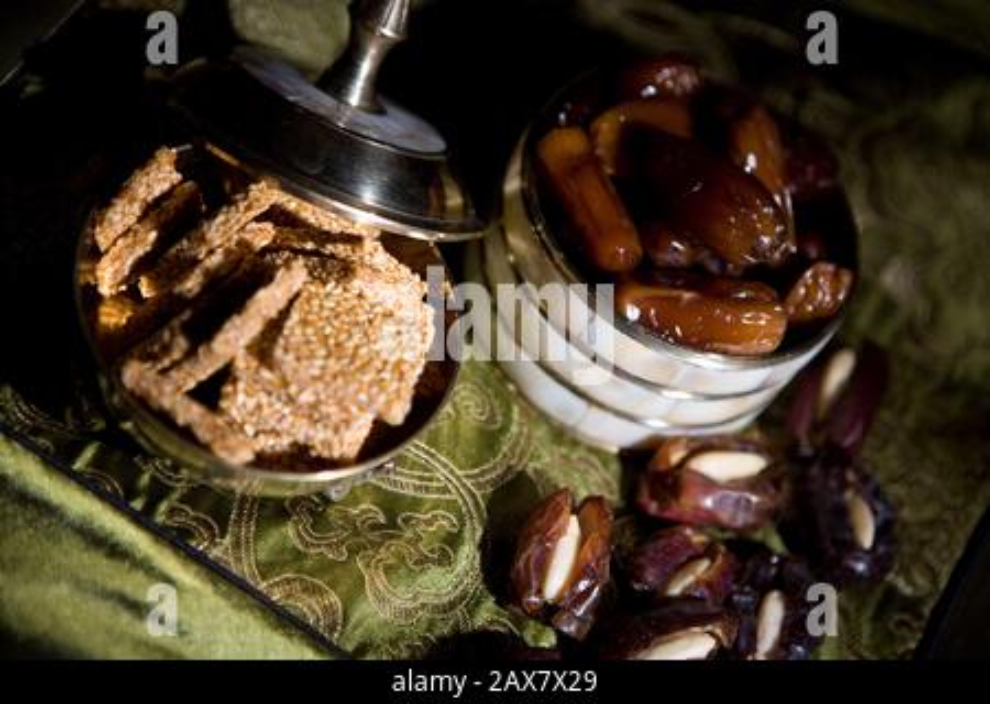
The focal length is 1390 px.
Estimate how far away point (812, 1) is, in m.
0.419
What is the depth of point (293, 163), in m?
0.314
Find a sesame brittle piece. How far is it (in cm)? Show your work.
Pixel: (357, 335)
Opposite edges: (335, 405), (383, 249)
Size in pixels = sqrt((383 - 335)^2 + (405 - 249)^2) = 163 px
Physical size ≈ 3.7 cm
Distance from the camera = focal length * physical size / size in pixels = 1390 * 3.7 / 163 = 31.6 cm
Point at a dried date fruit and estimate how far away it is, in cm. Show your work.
Pixel: (709, 199)
Opposite edges: (625, 133), (786, 256)
Size in pixels = sqrt((786 - 625)^2 + (256 - 133)^2) = 203 px
Physical size ≈ 5.1 cm
Distance from the camera = focal length * physical size / size in pixels = 1390 * 5.1 / 203 = 34.9 cm
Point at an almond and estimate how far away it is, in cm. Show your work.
Pixel: (562, 562)
Opposite edges: (551, 601), (575, 515)
Size in pixels = sqrt((575 - 551)^2 + (601 - 515)^2) = 89 px
Physical size ≈ 2.2 cm
Distance from the camera = focal length * physical size / size in pixels = 1390 * 2.2 / 89 = 34.4 cm
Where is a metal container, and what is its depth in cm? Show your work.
Pixel: (614, 342)
Opposite edges: (496, 232), (733, 430)
Size in pixels = sqrt((733 - 496)^2 + (430 - 232)^2) = 309 px
Physical size ≈ 8.1 cm
Distance from the camera = focal length * physical size / size in pixels = 1390 * 8.1 / 309 = 36.4 cm
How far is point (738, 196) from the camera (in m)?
0.351
